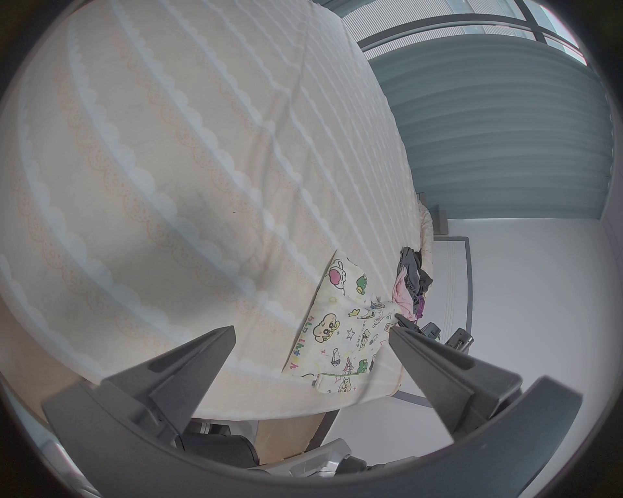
Query: Estimate the camera's range to the spot at pixel (318, 364).
(a) 21.1 cm (b) 6.6 cm (c) 3.7 cm (d) 11.8 cm
Result: (a)
Query: Which is at less depth: the spot at pixel (375, 308) or the spot at pixel (225, 201)?
(a) the spot at pixel (225, 201) (b) the spot at pixel (375, 308)
Result: (a)
Query: What's the distance from my viewpoint to the spot at pixel (338, 338)?
(a) 24.6 cm (b) 14.2 cm
Result: (a)
Query: Checking: how far is the spot at pixel (183, 311) from my camera right now?
(a) 18.7 cm (b) 28.9 cm (c) 12.1 cm (d) 44.7 cm
Result: (c)
Query: Let me know the depth of the spot at pixel (392, 201).
(a) 34.9 cm (b) 60.4 cm (c) 20.1 cm (d) 11.6 cm
Result: (b)
Query: The spot at pixel (430, 210) closer than 86 cm to the lens?
(a) Yes (b) No
Result: (b)
